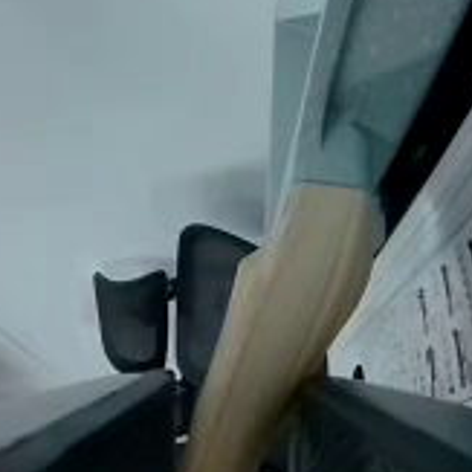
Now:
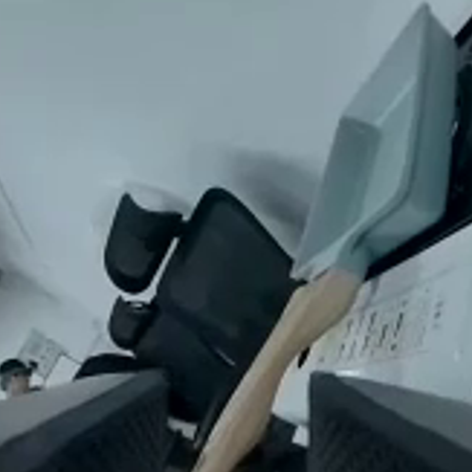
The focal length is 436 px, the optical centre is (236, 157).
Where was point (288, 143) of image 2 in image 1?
[247, 146]
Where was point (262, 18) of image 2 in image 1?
[153, 13]
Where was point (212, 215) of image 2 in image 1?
[199, 258]
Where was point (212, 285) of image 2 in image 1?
hidden
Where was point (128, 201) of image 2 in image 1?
[102, 279]
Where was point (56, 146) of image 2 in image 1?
[18, 256]
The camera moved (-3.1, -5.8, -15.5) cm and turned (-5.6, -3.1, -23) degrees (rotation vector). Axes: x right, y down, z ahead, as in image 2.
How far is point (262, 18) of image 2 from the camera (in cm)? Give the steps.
Same point in image 1: (153, 13)
Lens distortion: too large to triangulate
Depth by eye ≈ 80.2 cm
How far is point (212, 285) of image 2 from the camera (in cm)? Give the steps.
Same point in image 1: hidden, so can't triangulate
Depth by eye ≈ 126.6 cm
